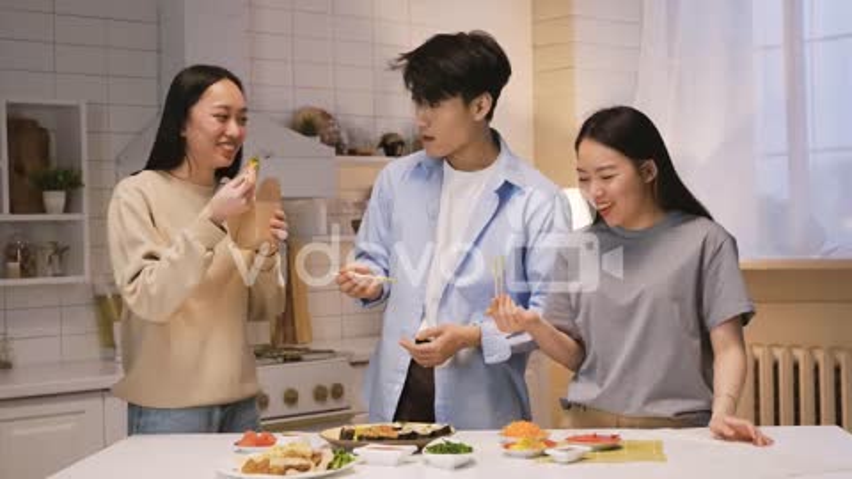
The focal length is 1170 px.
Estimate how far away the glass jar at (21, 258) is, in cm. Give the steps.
Edges: (19, 232), (19, 278)
Physical size ~ 18.3 cm
Size in pixels = 278 - 232 = 46 px
Distance = focal length * physical size / size in pixels = 1170 * 18.3 / 46 = 465.5 cm
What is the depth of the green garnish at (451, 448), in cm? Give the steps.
Edges: (425, 447), (473, 447)
Physical size ~ 10.4 cm
Size in pixels = 473 - 425 = 48 px
Distance = focal length * physical size / size in pixels = 1170 * 10.4 / 48 = 253.5 cm
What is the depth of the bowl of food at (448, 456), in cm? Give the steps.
Edges: (422, 451), (474, 458)
Physical size ~ 11.2 cm
Size in pixels = sqrt((474 - 422)**2 + (458 - 451)**2) = 52 px
Distance = focal length * physical size / size in pixels = 1170 * 11.2 / 52 = 252.0 cm
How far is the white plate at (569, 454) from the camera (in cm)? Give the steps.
Edges: (544, 451), (589, 451)
Physical size ~ 9.6 cm
Size in pixels = 589 - 544 = 45 px
Distance = focal length * physical size / size in pixels = 1170 * 9.6 / 45 = 249.6 cm
